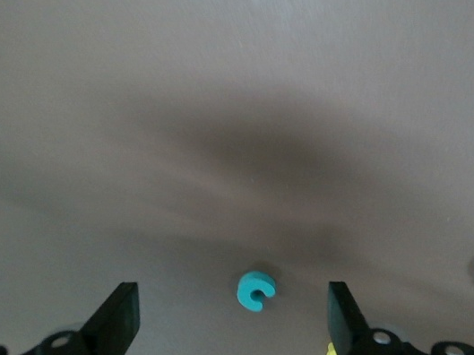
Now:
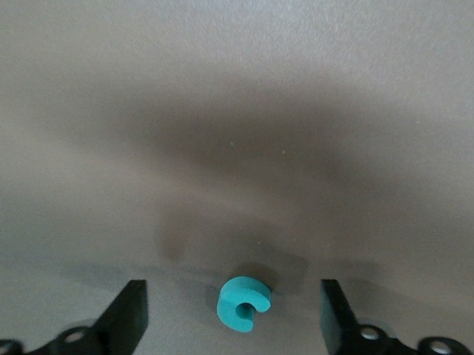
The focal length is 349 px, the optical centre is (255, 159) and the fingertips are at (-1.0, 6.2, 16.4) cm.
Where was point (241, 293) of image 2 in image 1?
[253, 282]
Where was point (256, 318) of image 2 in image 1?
[265, 301]
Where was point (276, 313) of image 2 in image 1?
[282, 295]
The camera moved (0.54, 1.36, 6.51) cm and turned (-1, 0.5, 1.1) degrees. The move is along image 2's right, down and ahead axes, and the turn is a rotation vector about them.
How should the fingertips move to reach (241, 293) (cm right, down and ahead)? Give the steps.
In image 1: (253, 282)
Lens distortion: small
With the camera's turn undone = (253, 282) rotated by (1, -0.5, -1.1) degrees = (252, 275)
Disparity in y = 275 − 293 = -18 px
Pixels from centre = 275 − 159 = 116 px
Depth = (focal length × move down − pixels from centre × move ahead) ÷ disparity = (349 × 1.36 − 116 × 6.51) ÷ (-18) = (474.64 − 755.16) ÷ (-18) = -280.52 ÷ (-18) = 15.6 cm
Right of the camera = (x − centre x) × depth ÷ focal length = (241 − 255) × 15.6 ÷ 349 = -0.6 cm
Down from the camera = (y − centre y) × depth ÷ focal length = (293 − 159) × 15.6 ÷ 349 = 6.0 cm
From the fingertips = (right, down, depth) − fingertips = (-0.6, 6.0, 15.6) − (-1.0, 6.2, 16.4) = (0.4, -0.2, -0.8) cm
Between the fingers? yes
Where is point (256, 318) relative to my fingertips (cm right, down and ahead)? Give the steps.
In image 1: (265, 301)
Lens distortion: small
With the camera's turn undone = (265, 301) rotated by (1, -0.5, -1.1) degrees = (265, 294)
Disparity in y = 294 − 318 = -24 px
Pixels from centre = 294 − 159 = 135 px
Depth = (focal length × move down − pixels from centre × move ahead) ÷ disparity = (349 × 1.36 − 135 × 6.51) ÷ (-24) = (474.64 − 878.85) ÷ (-24) = -404.21 ÷ (-24) = 16.8 cm
Right of the camera = (x − centre x) × depth ÷ focal length = (256 − 255) × 16.8 ÷ 349 = 0.0 cm
Down from the camera = (y − centre y) × depth ÷ focal length = (318 − 159) × 16.8 ÷ 349 = 7.7 cm
From the fingertips = (right, down, depth) − fingertips = (0.0, 7.7, 16.8) − (-1.0, 6.2, 16.4) = (1.0, 1.5, 0.4) cm
Between the fingers? maybe
